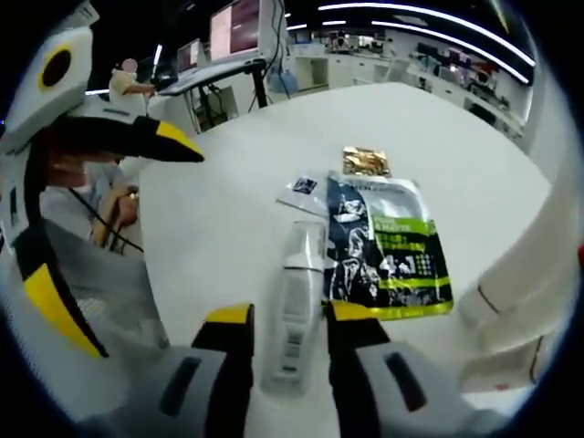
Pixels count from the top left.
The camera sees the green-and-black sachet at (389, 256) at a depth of 14.3 centimeters.
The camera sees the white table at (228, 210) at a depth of 20.2 centimeters.
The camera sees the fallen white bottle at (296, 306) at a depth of 10.6 centimeters.
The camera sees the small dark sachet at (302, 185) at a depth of 21.2 centimeters.
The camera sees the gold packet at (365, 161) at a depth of 23.3 centimeters.
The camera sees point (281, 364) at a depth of 8.3 centimeters.
